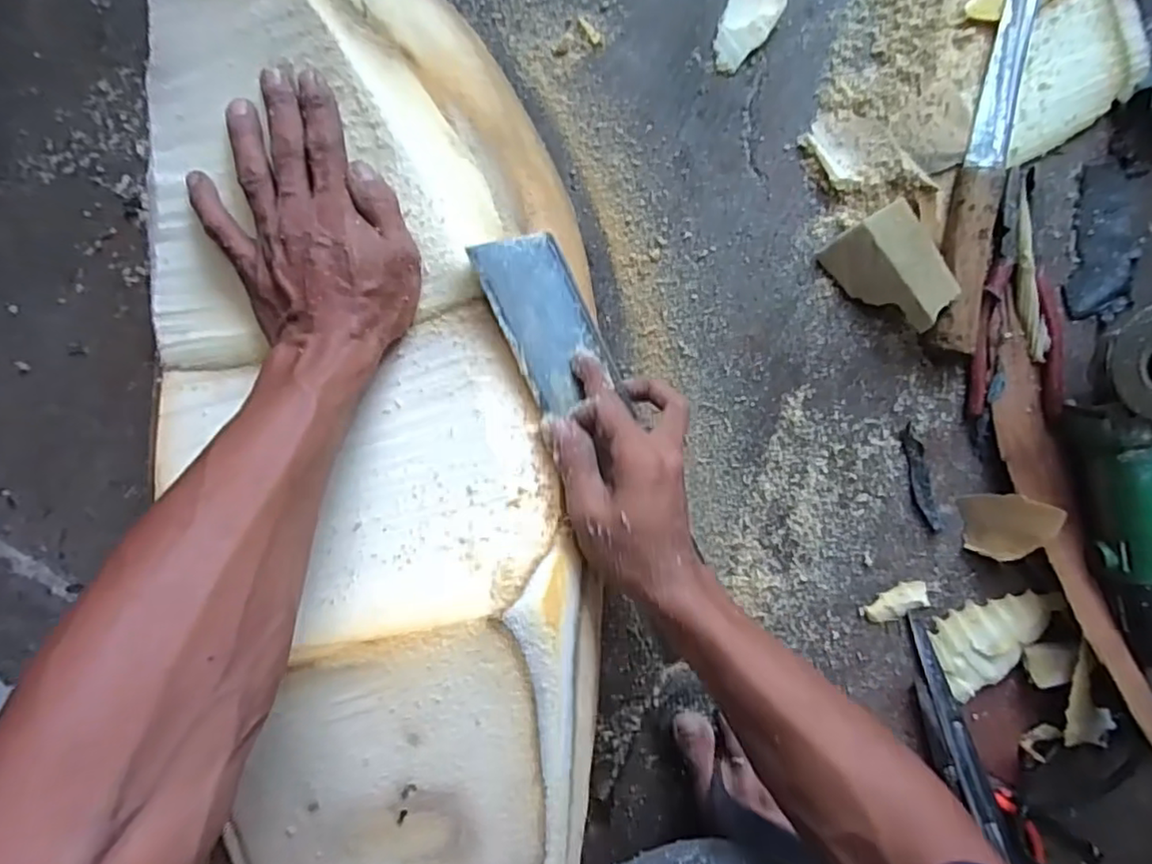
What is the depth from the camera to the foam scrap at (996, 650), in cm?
50.9
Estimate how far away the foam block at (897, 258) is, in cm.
49.3
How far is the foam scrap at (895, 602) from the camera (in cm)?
52.4
